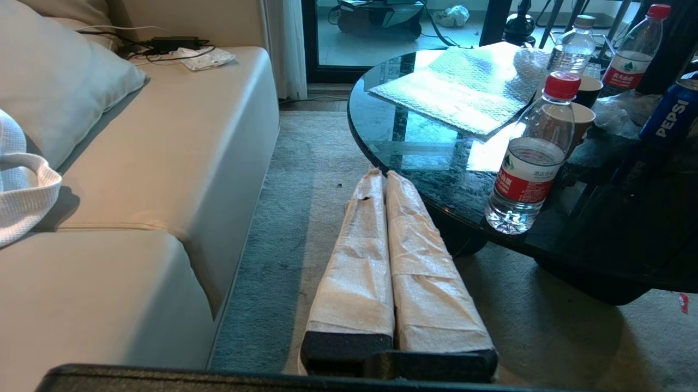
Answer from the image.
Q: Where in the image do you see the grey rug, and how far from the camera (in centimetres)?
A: (283,228), 111 cm
